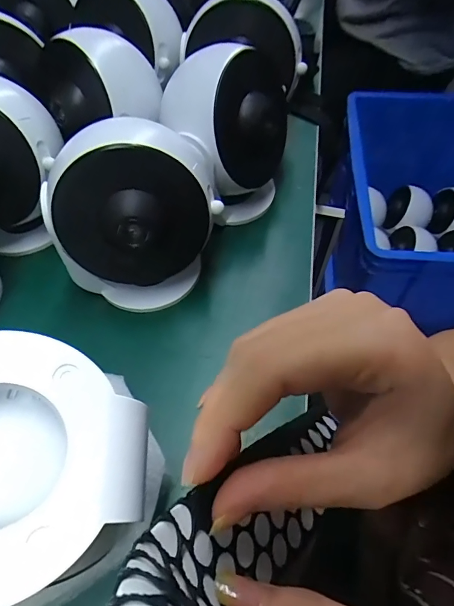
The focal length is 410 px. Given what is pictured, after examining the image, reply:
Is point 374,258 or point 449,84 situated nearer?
point 374,258

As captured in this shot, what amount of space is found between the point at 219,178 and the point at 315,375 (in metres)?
0.226

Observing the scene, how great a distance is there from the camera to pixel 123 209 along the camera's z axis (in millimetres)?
253

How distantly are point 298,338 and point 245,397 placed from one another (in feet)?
0.083

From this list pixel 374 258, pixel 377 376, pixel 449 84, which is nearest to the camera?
pixel 377 376

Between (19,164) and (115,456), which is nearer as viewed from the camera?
(115,456)

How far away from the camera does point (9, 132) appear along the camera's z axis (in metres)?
0.278

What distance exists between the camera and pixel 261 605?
0.109 m

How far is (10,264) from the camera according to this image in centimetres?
34.1

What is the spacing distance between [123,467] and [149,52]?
365mm

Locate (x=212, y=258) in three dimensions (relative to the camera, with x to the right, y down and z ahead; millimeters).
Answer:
(-12, -37, 340)

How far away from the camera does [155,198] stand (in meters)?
0.250

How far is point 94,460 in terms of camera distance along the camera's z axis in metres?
0.142

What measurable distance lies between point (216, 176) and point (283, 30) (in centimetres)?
14.7

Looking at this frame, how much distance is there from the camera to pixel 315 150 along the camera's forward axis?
1.340 feet

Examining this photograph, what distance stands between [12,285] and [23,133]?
0.124 meters

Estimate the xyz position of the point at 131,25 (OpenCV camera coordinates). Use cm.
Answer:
(-8.6, -25.1, 36.8)

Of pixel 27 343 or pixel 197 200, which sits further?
pixel 197 200

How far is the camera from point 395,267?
1.930 feet

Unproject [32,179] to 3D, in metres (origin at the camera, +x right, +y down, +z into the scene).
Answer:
(-0.142, -0.090, 0.297)

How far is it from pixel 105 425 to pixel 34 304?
0.724 ft

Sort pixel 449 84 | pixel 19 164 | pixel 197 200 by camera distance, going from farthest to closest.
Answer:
pixel 449 84, pixel 19 164, pixel 197 200

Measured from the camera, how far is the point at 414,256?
567 millimetres
